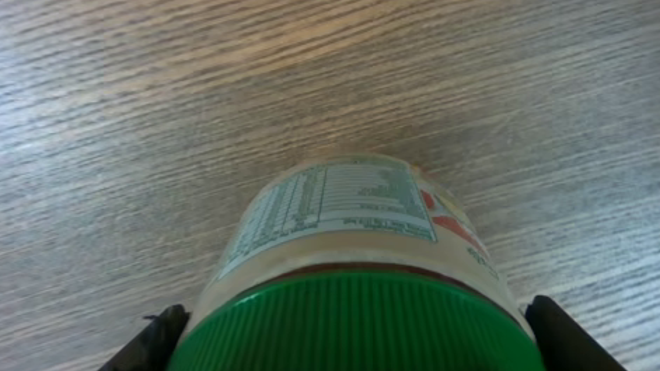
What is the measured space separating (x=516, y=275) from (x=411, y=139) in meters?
0.073

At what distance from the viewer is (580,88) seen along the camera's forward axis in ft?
0.543

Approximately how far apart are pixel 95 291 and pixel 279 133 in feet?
0.300

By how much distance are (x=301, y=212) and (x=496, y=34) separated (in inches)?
4.48

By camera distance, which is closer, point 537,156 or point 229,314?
point 229,314

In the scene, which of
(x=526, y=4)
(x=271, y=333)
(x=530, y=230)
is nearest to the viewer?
(x=271, y=333)

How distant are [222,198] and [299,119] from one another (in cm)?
4.1

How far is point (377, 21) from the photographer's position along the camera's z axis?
15.9 cm

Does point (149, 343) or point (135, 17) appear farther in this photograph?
point (135, 17)

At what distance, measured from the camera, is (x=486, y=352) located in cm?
6.4

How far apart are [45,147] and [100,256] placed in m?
0.043

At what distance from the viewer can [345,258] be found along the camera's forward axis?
75mm

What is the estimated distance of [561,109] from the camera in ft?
0.548

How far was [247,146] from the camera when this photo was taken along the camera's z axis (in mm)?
168

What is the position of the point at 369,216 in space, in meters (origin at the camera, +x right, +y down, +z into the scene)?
(0.008, 0.006, 0.086)

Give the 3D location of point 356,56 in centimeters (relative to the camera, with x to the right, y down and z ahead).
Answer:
(1.0, -4.6, 16.2)

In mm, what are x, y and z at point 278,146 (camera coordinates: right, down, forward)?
(-19, -14, 169)

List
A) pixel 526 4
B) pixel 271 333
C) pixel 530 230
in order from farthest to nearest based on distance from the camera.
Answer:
1. pixel 530 230
2. pixel 526 4
3. pixel 271 333

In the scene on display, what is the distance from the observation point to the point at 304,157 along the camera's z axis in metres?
0.170

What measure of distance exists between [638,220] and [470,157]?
79 millimetres

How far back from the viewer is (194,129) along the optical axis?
167mm

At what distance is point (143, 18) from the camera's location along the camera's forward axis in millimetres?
158

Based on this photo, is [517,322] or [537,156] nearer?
[517,322]
